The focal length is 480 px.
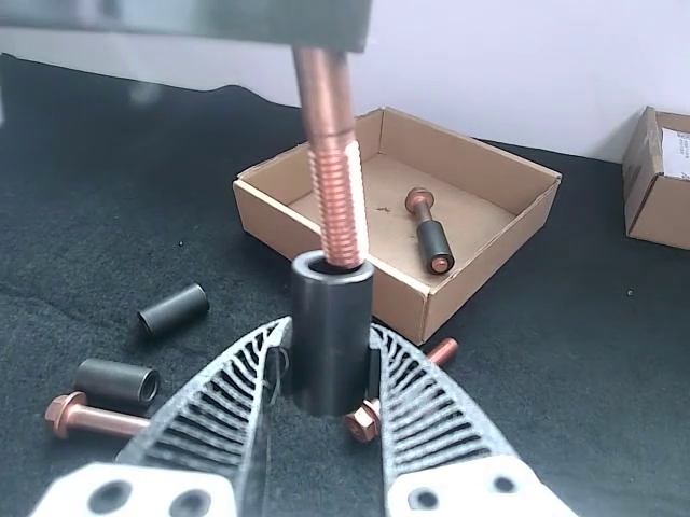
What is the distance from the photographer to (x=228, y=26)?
0.072 meters

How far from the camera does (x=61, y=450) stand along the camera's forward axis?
218mm

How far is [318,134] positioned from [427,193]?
271 mm

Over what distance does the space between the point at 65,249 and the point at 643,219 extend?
15.35 inches

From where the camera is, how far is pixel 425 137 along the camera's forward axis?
0.390 m

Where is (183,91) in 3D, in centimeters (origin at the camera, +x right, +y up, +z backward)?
(-19.3, 18.6, -53.9)

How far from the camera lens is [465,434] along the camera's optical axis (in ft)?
0.291

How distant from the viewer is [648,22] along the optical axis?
0.369 metres

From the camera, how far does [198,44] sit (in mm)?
515

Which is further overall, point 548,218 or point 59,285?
point 548,218

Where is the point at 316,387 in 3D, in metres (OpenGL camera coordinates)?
(-0.011, -0.032, -0.123)

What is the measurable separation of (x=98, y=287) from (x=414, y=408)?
26.3cm

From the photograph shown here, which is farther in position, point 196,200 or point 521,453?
point 196,200

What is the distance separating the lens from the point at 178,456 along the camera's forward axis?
8.4 centimetres

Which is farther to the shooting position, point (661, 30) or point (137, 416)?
point (661, 30)

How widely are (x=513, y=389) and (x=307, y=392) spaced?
0.156 meters

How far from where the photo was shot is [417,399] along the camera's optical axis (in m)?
0.100
